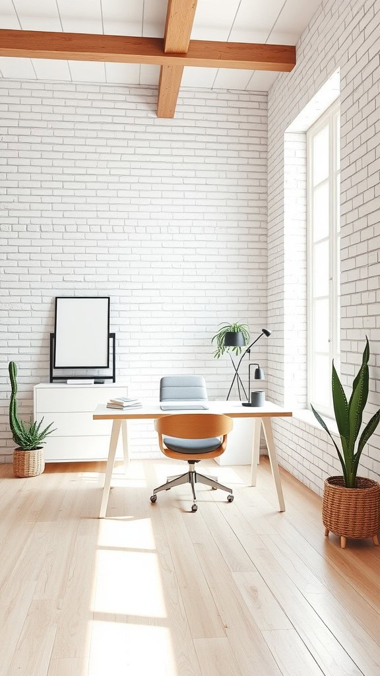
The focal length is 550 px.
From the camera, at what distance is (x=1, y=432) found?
5.29 metres

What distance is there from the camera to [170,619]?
231cm

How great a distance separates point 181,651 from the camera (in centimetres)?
207

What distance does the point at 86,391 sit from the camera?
4.95 m

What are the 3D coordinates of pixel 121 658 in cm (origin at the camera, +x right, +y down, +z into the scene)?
(-25, 117, 203)

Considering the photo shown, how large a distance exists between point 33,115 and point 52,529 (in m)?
3.91

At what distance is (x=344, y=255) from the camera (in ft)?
12.2

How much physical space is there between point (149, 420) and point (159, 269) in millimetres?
1516

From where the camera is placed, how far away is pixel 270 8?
4.11 meters

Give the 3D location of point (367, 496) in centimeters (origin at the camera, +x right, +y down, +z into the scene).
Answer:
(98, 87, 304)

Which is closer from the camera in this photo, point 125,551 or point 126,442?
point 125,551

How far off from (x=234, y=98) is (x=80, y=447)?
148 inches

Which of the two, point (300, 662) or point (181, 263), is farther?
point (181, 263)

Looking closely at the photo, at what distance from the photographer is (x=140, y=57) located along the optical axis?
4445mm

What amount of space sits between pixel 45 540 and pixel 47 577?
51 cm

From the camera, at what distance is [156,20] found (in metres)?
4.30

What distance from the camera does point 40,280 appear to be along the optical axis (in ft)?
17.6

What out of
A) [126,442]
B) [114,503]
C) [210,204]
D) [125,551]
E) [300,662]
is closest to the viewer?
[300,662]

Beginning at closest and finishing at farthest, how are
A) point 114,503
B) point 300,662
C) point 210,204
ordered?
1. point 300,662
2. point 114,503
3. point 210,204

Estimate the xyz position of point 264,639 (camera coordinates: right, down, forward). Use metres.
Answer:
(0.29, 1.17, 2.15)

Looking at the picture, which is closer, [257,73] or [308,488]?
[308,488]

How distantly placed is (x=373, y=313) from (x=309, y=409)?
1872 millimetres

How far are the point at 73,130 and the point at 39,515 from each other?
3.64m
